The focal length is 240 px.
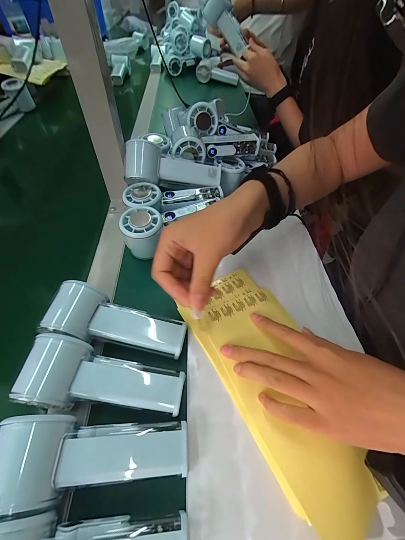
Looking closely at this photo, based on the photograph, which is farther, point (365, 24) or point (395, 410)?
point (365, 24)

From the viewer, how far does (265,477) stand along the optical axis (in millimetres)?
208

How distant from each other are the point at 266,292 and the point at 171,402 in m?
0.175

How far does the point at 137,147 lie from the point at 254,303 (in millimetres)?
283

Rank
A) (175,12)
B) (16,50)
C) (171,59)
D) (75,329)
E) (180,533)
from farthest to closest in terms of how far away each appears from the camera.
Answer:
(175,12) → (171,59) → (16,50) → (75,329) → (180,533)

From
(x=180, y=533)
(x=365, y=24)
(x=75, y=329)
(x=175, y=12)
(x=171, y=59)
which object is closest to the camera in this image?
(x=180, y=533)

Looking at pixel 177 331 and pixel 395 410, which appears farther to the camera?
pixel 177 331

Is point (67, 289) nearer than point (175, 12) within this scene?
Yes

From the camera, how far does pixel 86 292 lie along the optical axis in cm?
26.6

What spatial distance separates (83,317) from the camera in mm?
259

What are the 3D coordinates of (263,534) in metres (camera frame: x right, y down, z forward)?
(0.048, 0.206, 0.187)

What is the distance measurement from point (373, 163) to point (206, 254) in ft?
0.844

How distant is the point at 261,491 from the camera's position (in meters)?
0.202

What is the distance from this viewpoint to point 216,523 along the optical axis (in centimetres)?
19.0

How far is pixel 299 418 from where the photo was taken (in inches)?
7.88

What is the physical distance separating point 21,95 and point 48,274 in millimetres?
489

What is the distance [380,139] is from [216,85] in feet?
2.593

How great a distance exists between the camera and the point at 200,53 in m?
0.931

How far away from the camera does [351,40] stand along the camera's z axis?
0.501m

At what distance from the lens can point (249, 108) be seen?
0.645 metres

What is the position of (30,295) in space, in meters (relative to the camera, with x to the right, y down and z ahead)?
(-0.572, 0.086, 0.799)

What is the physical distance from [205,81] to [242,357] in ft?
3.324

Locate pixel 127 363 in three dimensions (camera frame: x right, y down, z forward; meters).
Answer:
(-0.076, 0.095, 0.245)
